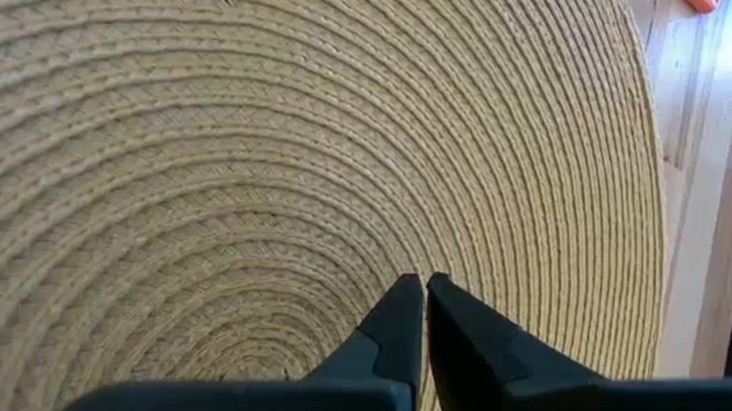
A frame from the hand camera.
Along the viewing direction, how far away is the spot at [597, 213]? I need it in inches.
6.3

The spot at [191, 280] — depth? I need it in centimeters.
8.8

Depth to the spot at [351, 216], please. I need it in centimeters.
10.6

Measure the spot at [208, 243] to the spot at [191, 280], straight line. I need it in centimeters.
0.8

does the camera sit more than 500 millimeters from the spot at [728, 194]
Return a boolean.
False

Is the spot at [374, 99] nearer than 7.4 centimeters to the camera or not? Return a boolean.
False

